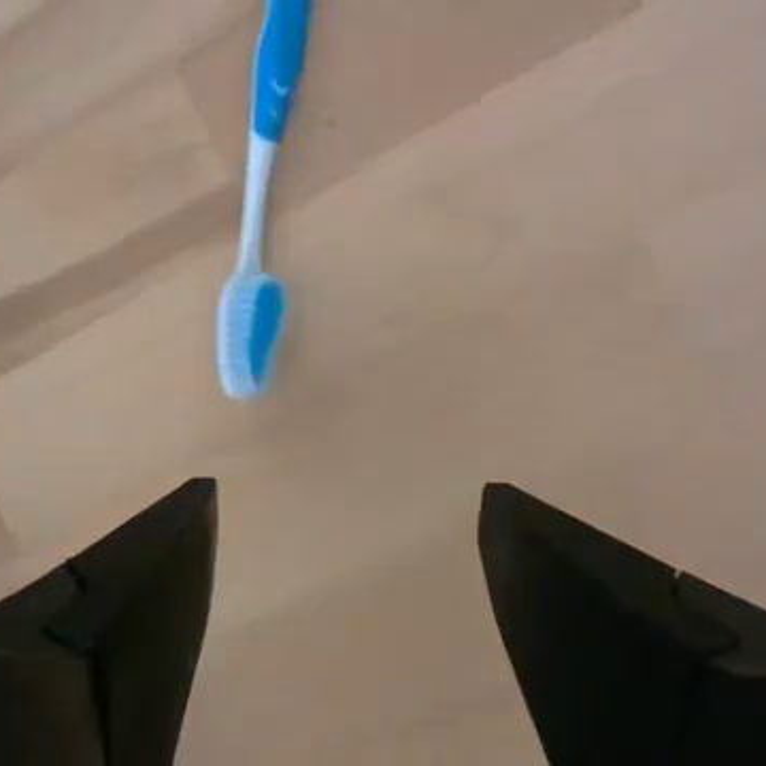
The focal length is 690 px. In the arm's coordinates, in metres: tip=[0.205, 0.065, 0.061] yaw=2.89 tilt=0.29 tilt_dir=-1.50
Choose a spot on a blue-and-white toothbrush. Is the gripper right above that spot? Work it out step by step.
Blue-and-white toothbrush: at (250, 318)
Going straight down, the gripper lands at: (348, 441)
Gap right in the picture ≈ -0.024 m
Gap up in the picture ≈ 0.032 m
Picture right, in the arm's axes = (cos(yaw), sin(yaw)) = (cos(2.89), sin(2.89)) = (-0.969, 0.249)
Picture up, in the arm's axes = (-sin(yaw), cos(yaw)) = (-0.249, -0.969)
Move = gap right × picture right + gap up × picture up = -0.024 × (-0.969, 0.249) + 0.032 × (-0.249, -0.969) = (0.015, -0.037) m
New position = tip + move = (0.205, 0.065) + (0.015, -0.037) = (0.220, 0.028) m
Distance to move = √(0.015² + (-0.037)²) = 0.040 m
Lined up (within 0.02 m)? 0.040 ≥ 0.02, so no
